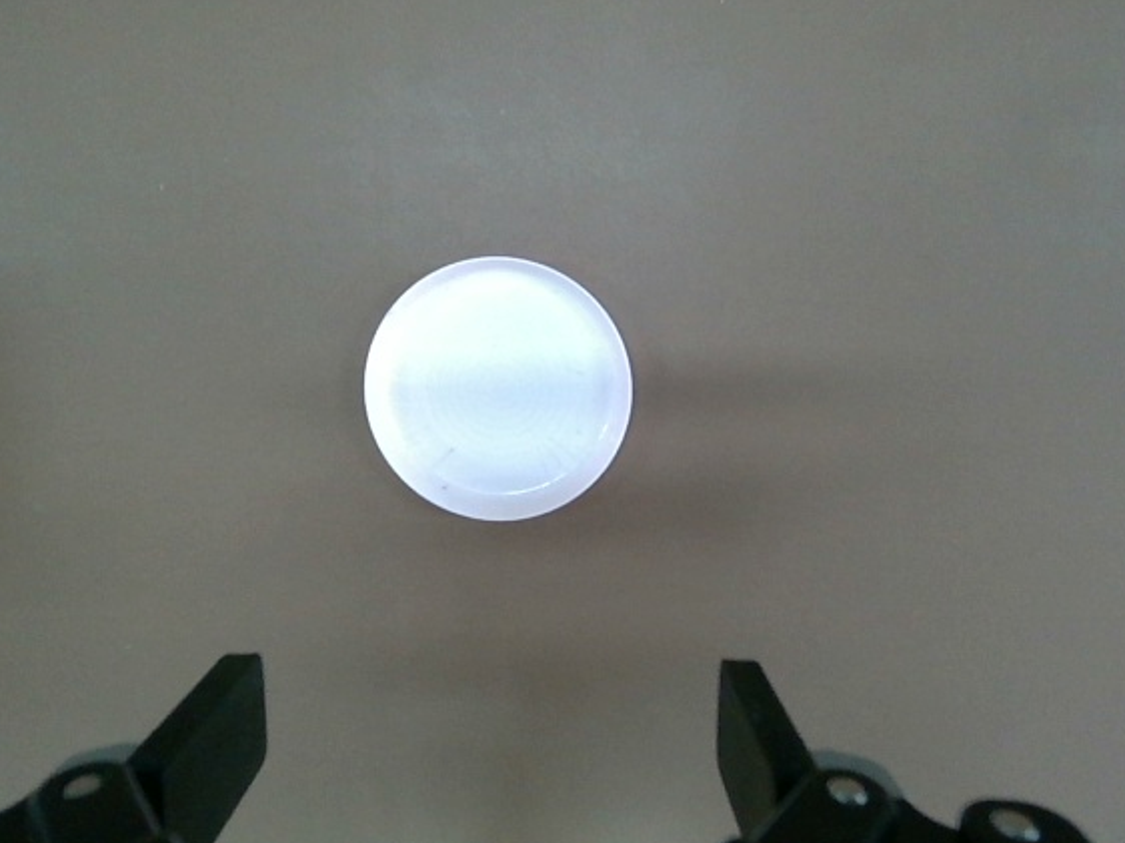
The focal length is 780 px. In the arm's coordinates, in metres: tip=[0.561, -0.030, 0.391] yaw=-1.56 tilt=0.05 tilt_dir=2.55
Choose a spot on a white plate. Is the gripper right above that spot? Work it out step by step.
White plate: pixel (497, 387)
Where the gripper would land: (543, 395)
Error right in the image ≈ -0.033 m
Error up in the image ≈ 0.006 m
Image right, in the arm's axes = (cos(yaw), sin(yaw)) = (cos(-1.56), sin(-1.56)) = (0.011, -1.000)
Image up, in the arm's axes = (-sin(yaw), cos(yaw)) = (1.000, 0.011)
Move = error right × image right + error up × image up = -0.033 × (0.011, -1.000) + 0.006 × (1.000, 0.011) = (0.006, 0.033) m
New position = tip + move = (0.561, -0.030) + (0.006, 0.033) = (0.567, 0.003) m
Distance to move = √(0.006² + 0.033²) = 0.034 m
Lined up (within 0.02 m)? 0.034 ≥ 0.02, so no
